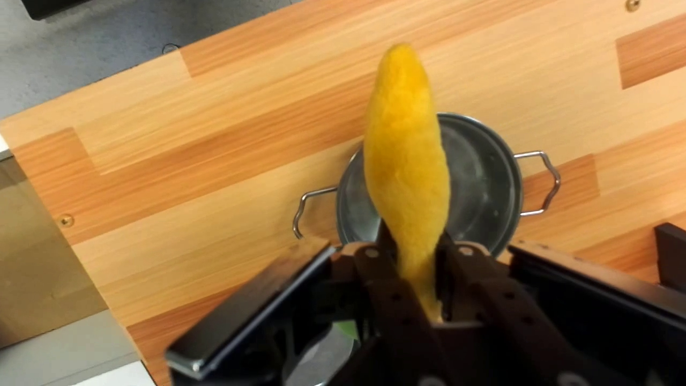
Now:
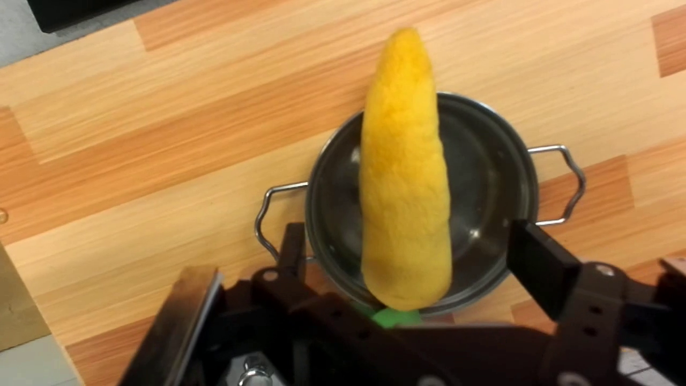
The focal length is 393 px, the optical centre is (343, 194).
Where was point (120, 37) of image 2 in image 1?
[169, 65]
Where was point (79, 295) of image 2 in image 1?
[138, 284]
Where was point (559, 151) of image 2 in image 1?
[539, 156]
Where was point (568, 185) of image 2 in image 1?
[546, 180]
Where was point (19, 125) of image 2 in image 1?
[82, 143]
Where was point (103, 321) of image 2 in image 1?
[159, 305]
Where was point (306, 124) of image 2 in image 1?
[329, 135]
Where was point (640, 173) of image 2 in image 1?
[605, 168]
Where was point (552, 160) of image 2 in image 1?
[533, 161]
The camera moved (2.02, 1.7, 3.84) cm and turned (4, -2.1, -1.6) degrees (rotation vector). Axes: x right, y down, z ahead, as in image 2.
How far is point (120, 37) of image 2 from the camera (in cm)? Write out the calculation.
Same point in image 1: (169, 65)
Lens distortion: small
Without the rotation = (169, 65) rotated by (-4, 2.1, 1.6) degrees = (192, 92)
Shift in x = 192 - 120 = 72 px
Pixels from centre = 192 - 343 = -151 px
Depth = (focal length * move right - pixels from centre * move ahead) / shift = (393 * 2.02 - (-151) * 3.84) / 72 = (793.86 - (-579.84)) / 72 = 1373.7 / 72 = 19.1 cm
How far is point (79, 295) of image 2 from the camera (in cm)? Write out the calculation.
Same point in image 1: (138, 284)
Lens distortion: small
Without the rotation = (138, 284) rotated by (-4, 2.1, 1.6) degrees = (150, 306)
Shift in x = 150 - 79 = 71 px
Pixels from centre = 150 - 343 = -193 px
Depth = (focal length * move right - pixels from centre * move ahead) / shift = (393 * 2.02 - (-193) * 3.84) / 71 = (793.86 - (-741.12)) / 71 = 1534.98 / 71 = 21.6 cm
